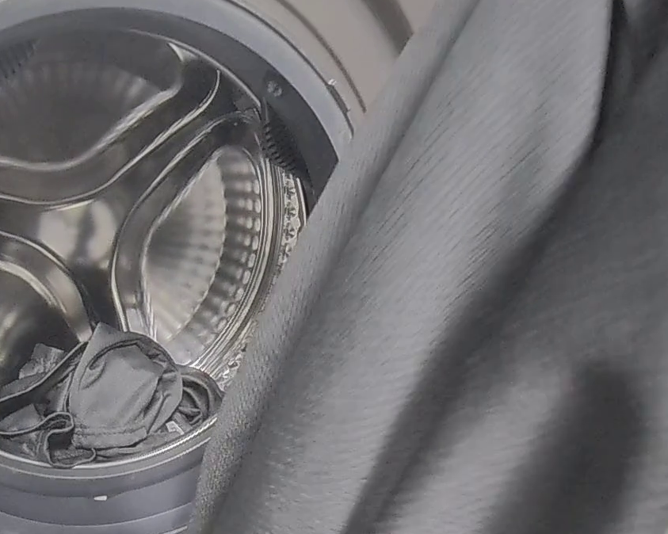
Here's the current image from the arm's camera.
What depth does the camera see the point at [245, 281] at, in centimetres? Roughly is fine.
56 centimeters.

whether the point at [30, 522] is farther from the viewer than the point at [210, 143]
no

For this image, determine the depth of the point at [180, 406]. (in centimetres) Roughly is fine.
The point at [180, 406] sits about 38 centimeters away.

Which is farther away in this picture, the point at [194, 336] or the point at [31, 155]?
The farther one is the point at [194, 336].

